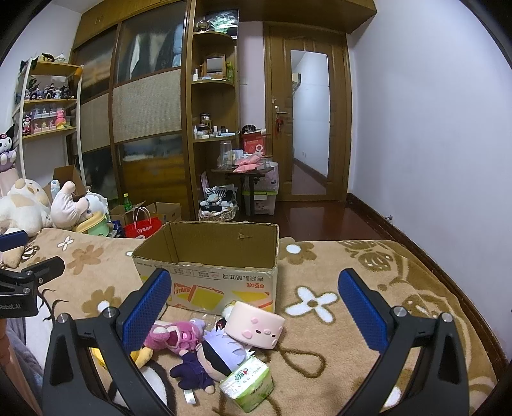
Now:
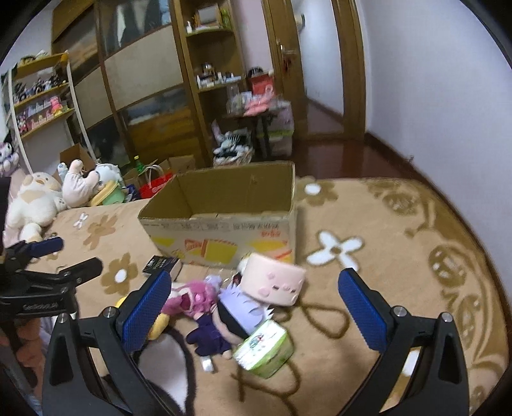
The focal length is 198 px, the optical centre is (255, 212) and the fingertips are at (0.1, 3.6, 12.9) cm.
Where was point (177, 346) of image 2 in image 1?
[159, 379]
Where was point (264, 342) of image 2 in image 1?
[249, 375]
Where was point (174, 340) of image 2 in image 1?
[156, 374]
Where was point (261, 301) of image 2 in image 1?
[244, 343]
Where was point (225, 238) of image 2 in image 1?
[213, 286]
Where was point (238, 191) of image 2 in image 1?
[225, 245]
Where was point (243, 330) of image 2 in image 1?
[226, 367]
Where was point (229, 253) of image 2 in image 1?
[215, 300]
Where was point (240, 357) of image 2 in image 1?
[226, 388]
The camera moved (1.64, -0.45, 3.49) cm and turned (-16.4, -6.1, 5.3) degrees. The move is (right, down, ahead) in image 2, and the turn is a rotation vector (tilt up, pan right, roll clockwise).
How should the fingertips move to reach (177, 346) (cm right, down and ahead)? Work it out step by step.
Same point in image 1: (159, 379)
Lens distortion: too large to triangulate
Estimated depth ≈ 21.6 cm
Right of the camera ≈ -11.0 cm
Down from the camera ≈ 18.9 cm
Offset = (right, down, depth) - fingertips = (-11.0, 18.9, 21.6) - (0.1, 3.6, 12.9) = (-11.1, 15.3, 8.7) cm
Is that point where the fingertips would close? no
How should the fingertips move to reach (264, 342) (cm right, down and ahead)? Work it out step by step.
Same point in image 1: (249, 375)
Lens distortion: too large to triangulate
Estimated depth ≈ 15.2 cm
Right of the camera ≈ 0.8 cm
Down from the camera ≈ 11.9 cm
Offset = (right, down, depth) - fingertips = (0.8, 11.9, 15.2) - (0.1, 3.6, 12.9) = (0.7, 8.3, 2.3) cm
Is that point where the fingertips would close? no
